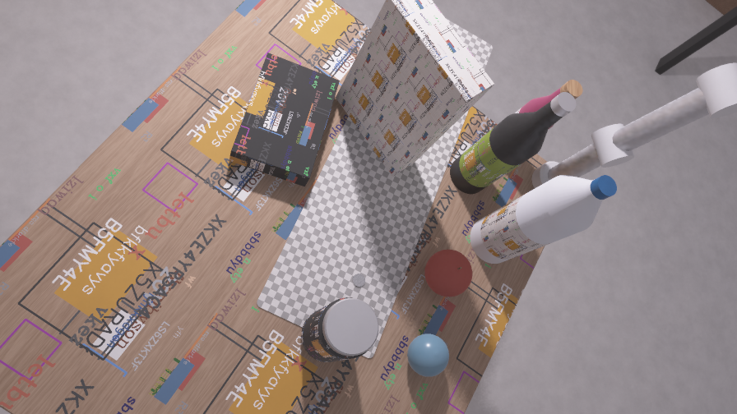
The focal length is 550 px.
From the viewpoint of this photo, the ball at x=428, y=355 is 85.7 cm away.
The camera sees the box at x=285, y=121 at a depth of 92.4 cm.
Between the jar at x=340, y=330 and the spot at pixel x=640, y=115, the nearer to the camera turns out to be the jar at x=340, y=330.
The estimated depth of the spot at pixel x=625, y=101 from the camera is 253.3 cm.
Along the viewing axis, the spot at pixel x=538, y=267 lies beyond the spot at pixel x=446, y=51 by 138.4 cm.
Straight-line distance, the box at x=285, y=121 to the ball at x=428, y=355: 44.4 cm.
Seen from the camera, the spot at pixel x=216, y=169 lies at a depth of 90.9 cm.
